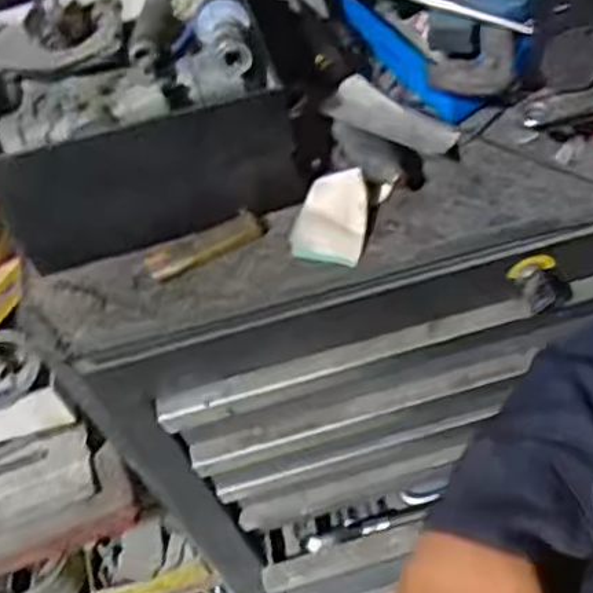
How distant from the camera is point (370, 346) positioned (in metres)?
0.658

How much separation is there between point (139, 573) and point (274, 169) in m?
0.769

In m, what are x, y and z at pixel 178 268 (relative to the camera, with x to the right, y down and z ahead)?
(-0.083, -0.017, 0.637)

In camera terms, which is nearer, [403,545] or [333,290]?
[333,290]

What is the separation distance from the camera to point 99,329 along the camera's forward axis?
62.0cm

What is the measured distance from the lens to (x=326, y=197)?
0.645m

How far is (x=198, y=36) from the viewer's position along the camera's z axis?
650 mm

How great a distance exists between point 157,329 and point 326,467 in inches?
10.66

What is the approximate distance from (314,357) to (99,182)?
194 mm

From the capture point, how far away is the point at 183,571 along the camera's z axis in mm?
1214

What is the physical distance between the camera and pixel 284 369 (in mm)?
661

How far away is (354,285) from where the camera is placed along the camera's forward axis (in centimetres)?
61.6

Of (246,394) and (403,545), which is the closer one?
(246,394)

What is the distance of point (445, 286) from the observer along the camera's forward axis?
2.071 ft

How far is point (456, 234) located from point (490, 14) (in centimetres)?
17.0

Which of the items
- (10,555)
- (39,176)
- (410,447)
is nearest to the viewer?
(39,176)

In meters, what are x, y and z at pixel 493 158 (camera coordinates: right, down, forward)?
(0.152, -0.105, 0.656)

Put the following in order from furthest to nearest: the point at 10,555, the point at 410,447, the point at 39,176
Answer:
1. the point at 10,555
2. the point at 410,447
3. the point at 39,176

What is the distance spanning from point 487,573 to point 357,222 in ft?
1.129

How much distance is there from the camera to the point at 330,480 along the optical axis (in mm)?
848

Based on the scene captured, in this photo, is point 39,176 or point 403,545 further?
point 403,545

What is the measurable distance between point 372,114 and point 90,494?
0.525 metres

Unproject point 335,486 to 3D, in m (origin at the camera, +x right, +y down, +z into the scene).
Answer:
(0.040, 0.197, 0.860)
